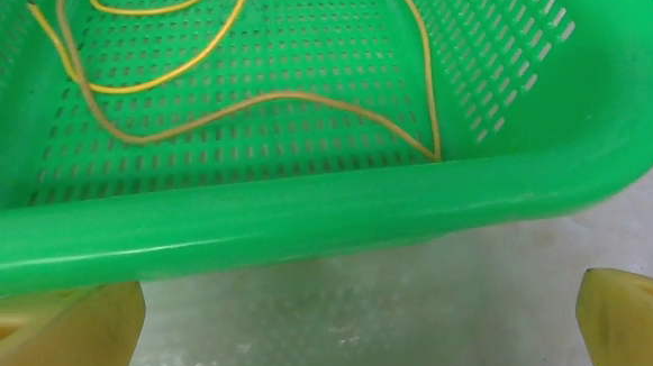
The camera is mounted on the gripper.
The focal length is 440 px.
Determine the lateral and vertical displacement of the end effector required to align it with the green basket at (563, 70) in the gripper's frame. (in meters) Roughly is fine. In the tool frame, pointing the fingers straight at the green basket at (563, 70) calls for a shift of 0.07 m right and 0.03 m up.
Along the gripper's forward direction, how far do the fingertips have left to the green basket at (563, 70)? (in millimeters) The approach-axis offset between the TCP and the green basket at (563, 70) is 66 mm.
